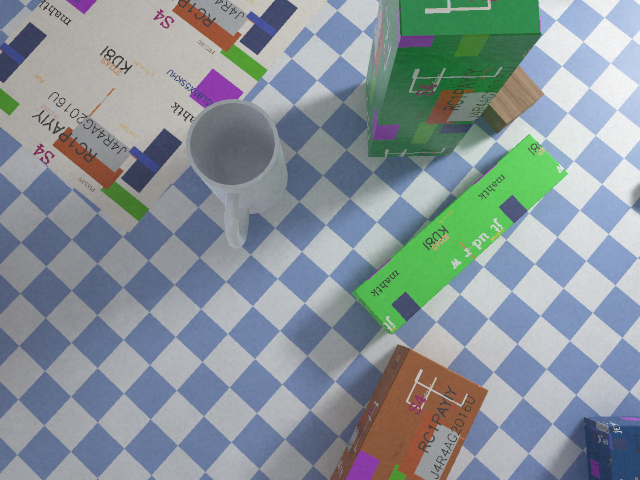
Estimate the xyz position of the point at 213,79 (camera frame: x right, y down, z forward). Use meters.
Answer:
(-0.098, -0.147, 0.510)

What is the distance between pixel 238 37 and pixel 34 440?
0.395m

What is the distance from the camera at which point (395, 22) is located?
30.4cm

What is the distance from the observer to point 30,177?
0.499 metres

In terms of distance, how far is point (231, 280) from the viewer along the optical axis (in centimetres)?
48.5

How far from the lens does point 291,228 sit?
49.1 centimetres

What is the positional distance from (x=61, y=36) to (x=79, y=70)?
38 millimetres

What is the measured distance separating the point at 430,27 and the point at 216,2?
0.302 metres

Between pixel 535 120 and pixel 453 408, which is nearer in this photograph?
pixel 453 408

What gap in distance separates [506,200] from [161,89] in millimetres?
321

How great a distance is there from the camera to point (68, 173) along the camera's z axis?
499 mm

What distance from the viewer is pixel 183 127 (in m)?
0.504

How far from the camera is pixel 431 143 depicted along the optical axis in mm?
462

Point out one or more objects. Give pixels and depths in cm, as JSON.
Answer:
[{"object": "mug", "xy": [236, 158], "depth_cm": 49.6}]

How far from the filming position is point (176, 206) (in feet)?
1.621

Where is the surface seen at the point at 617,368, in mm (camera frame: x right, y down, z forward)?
(252, 109, 471)

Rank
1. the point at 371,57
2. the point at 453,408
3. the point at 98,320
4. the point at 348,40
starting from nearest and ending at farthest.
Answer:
1. the point at 453,408
2. the point at 371,57
3. the point at 98,320
4. the point at 348,40

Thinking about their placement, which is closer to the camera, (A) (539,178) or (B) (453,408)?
(B) (453,408)
